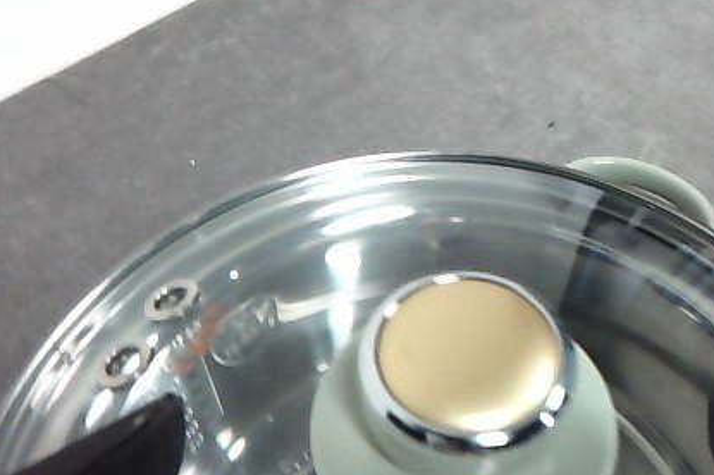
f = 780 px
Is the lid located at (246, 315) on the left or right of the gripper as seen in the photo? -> Left
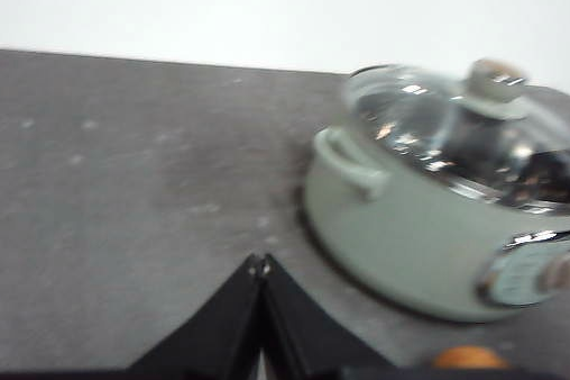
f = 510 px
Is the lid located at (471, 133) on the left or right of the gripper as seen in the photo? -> Right
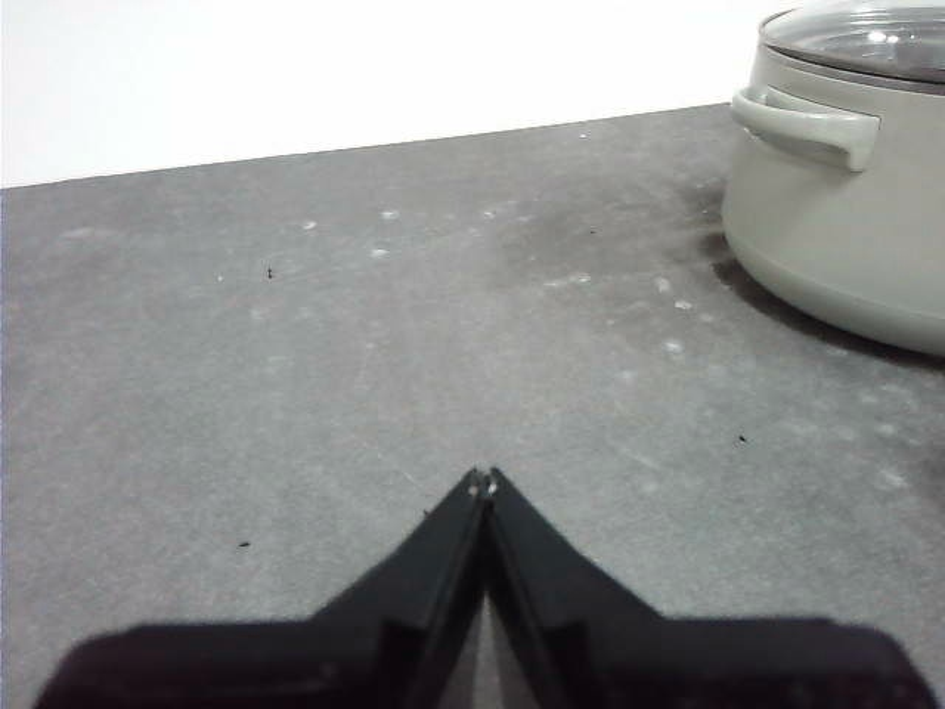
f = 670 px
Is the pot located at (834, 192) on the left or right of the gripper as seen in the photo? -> Right
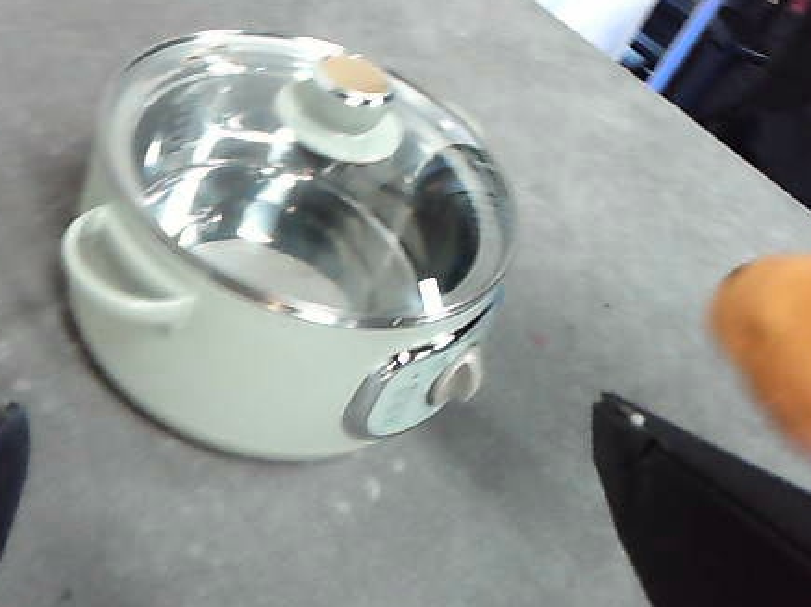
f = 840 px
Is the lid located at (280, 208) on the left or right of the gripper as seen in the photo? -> Left
